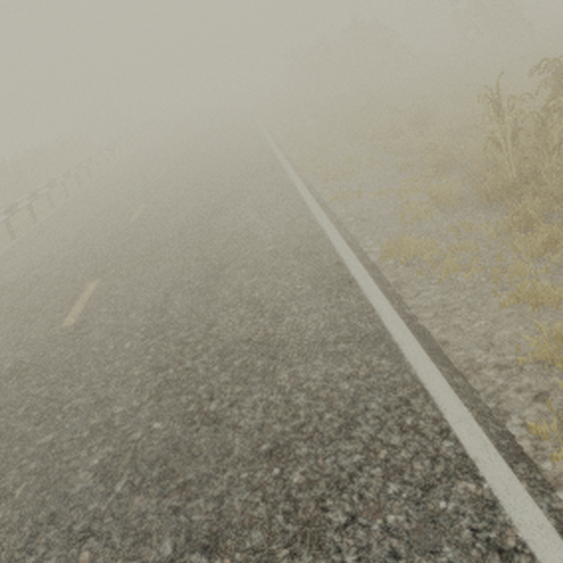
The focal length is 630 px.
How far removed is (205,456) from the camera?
4.62 m

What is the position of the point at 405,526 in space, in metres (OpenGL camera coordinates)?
(0.65, -1.26, -3.61)

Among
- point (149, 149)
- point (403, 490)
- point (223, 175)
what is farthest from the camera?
point (149, 149)

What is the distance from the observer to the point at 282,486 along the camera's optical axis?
4132 millimetres

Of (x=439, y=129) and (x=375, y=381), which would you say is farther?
(x=439, y=129)

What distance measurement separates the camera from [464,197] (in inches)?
371

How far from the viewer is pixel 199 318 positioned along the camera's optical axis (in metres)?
7.11

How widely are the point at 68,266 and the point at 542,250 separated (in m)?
7.88

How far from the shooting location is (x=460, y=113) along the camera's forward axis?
13.5 metres

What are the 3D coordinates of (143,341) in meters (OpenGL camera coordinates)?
(-1.47, -0.60, -6.86)

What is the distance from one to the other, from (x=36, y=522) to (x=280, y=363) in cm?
221

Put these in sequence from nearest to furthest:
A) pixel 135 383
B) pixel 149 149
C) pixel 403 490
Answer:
pixel 403 490 → pixel 135 383 → pixel 149 149

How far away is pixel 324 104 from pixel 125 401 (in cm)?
2250

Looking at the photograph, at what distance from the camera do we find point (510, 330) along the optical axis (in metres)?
5.56

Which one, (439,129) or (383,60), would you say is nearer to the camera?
(439,129)

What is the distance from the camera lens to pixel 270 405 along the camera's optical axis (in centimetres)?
505

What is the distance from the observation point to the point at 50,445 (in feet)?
17.5

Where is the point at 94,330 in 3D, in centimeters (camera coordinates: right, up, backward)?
(-224, -53, -763)

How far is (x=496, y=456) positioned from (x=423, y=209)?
5936 mm

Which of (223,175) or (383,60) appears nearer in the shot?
(223,175)

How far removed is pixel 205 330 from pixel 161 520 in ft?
9.25

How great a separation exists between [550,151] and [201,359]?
17.1 feet

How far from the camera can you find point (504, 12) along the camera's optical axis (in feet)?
93.7
